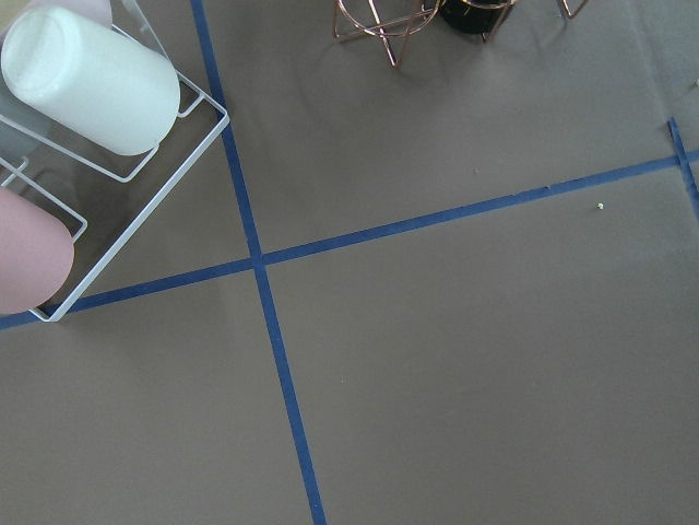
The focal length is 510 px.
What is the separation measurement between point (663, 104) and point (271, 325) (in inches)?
16.20

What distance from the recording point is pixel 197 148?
424mm

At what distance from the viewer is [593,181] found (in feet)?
1.500

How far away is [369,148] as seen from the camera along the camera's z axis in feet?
1.461

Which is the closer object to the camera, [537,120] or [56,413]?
[56,413]

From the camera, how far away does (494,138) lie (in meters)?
0.455

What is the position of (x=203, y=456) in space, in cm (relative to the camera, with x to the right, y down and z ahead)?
(-11.7, 15.3, 40.7)

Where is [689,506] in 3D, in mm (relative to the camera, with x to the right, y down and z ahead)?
(291, 207, 432)

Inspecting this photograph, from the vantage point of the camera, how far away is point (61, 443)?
15.77 inches

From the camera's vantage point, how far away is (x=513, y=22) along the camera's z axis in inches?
18.43

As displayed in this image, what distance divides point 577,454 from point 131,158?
45.1 centimetres

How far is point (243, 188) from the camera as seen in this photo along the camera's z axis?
1.422 feet

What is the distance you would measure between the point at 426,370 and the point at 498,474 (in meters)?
0.104

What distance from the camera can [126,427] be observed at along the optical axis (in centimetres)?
40.6

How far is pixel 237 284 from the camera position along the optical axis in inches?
16.71

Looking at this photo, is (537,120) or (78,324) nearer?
(78,324)

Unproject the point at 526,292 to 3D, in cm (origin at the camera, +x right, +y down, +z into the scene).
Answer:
(15.4, 2.3, 44.2)

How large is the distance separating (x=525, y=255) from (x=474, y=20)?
0.693ft

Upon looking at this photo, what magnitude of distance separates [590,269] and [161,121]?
369 mm

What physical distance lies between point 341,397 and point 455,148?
0.238 metres
